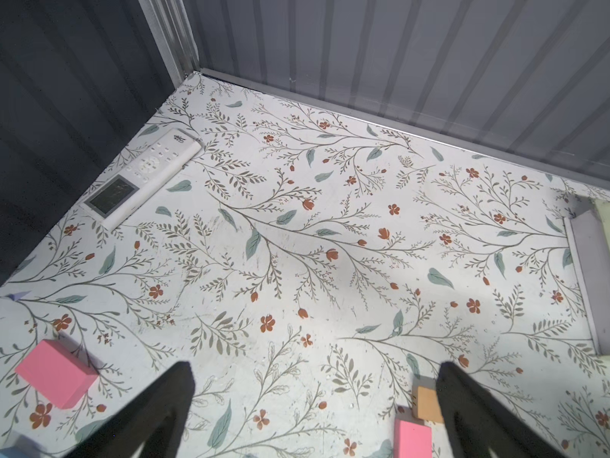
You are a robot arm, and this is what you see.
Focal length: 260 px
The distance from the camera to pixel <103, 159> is 41.3 cm.
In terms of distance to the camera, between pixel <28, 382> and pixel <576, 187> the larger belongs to pixel <576, 187>.
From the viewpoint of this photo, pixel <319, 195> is 35.2 cm away.
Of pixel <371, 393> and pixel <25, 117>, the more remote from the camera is pixel <25, 117>.
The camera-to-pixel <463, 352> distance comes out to 26.6 cm.
